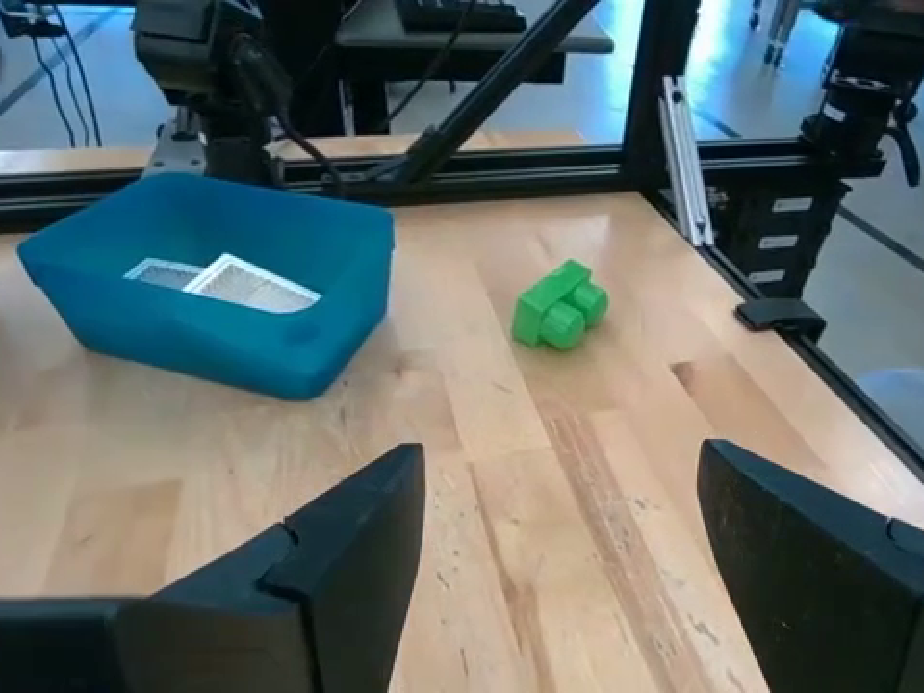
- Project the fingertip-to-green plastic block vector onto the approach axis: how long is it, in centimeters? Number only.
= 28.0
- does the teal bin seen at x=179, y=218 fall within 70 cm of gripper tips
Return a boolean.
= true
- How far do the fingertips need to slide left or right to match up with the green plastic block, in centimeters? Number only. Count right as positive.
= 2.7
